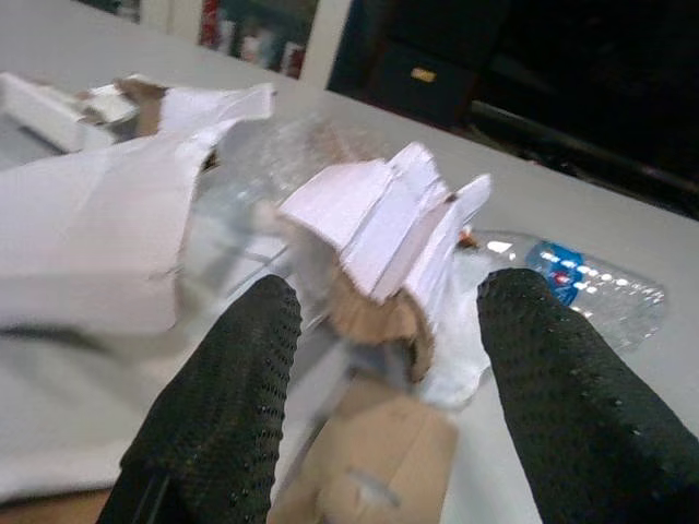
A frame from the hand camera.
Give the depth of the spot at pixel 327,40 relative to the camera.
Roughly 94.1 cm
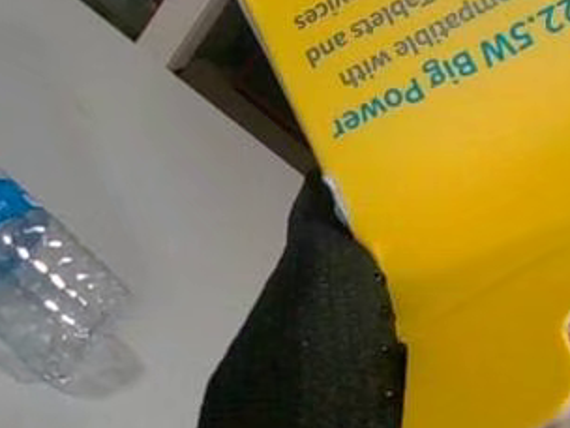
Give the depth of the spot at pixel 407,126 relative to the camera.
Roughly 8.4 cm
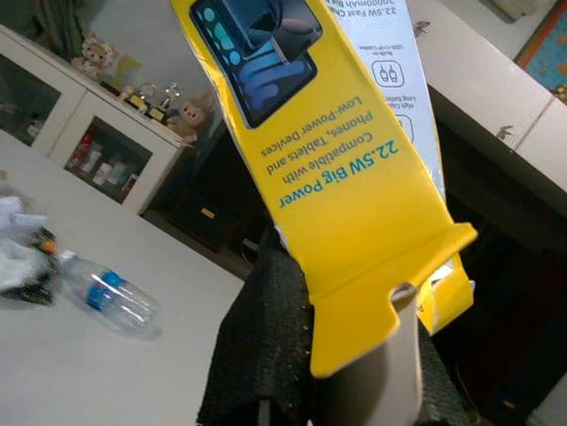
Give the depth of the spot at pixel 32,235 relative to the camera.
Roughly 42.3 cm
